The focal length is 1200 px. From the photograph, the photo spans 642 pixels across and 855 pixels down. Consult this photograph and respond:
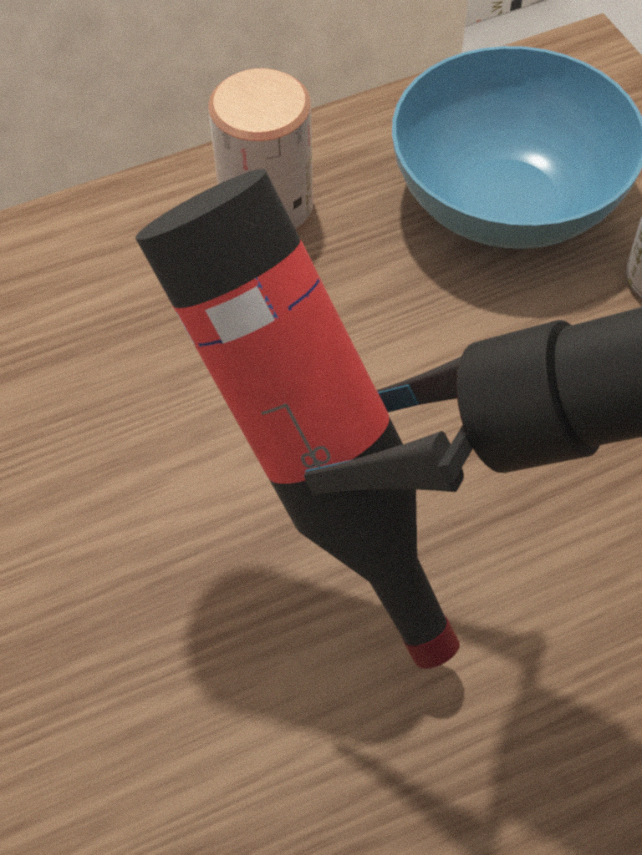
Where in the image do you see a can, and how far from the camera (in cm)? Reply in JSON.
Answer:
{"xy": [266, 134], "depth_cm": 84.6}

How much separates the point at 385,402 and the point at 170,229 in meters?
0.169

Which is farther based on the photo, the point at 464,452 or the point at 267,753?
the point at 267,753

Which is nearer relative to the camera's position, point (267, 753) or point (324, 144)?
point (267, 753)

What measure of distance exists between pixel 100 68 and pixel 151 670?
69.2cm

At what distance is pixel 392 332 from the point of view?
2.904ft

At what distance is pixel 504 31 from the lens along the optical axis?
92.65 inches

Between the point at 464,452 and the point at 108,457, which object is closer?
the point at 464,452

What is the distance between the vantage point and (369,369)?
867mm

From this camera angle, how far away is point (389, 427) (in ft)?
2.152

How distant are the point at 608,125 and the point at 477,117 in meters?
0.105

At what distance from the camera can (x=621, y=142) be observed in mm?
927

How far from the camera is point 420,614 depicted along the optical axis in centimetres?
69.4

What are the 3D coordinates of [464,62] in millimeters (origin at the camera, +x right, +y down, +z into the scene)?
(113, -290, 949)

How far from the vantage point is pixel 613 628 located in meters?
0.756

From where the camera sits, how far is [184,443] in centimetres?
83.5

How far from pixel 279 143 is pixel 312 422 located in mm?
305

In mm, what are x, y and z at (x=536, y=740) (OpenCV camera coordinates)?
(129, 187, 718)
